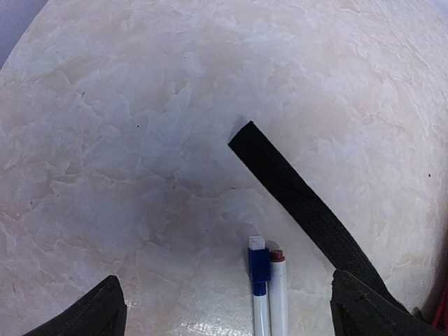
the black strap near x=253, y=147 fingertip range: 4.3 inches
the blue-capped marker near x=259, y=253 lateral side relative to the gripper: right
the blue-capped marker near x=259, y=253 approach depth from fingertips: 2.1 inches
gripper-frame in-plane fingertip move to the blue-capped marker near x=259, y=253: right by 0.9 inches, down by 1.3 inches
